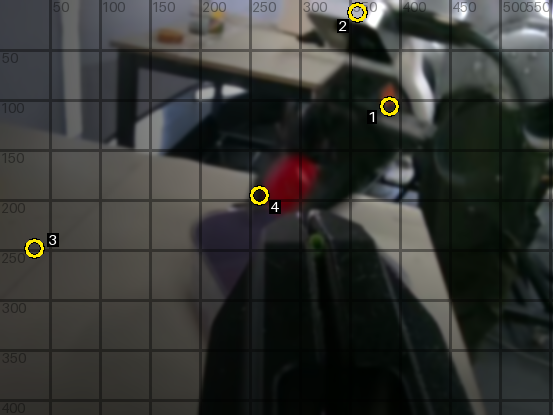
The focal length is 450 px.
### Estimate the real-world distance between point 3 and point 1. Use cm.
Looks like 34.8 centimeters.

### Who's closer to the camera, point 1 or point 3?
That's point 1.

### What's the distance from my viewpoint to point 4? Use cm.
Maybe 30.6 centimeters.

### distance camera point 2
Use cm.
Looks like 20.5 centimeters.

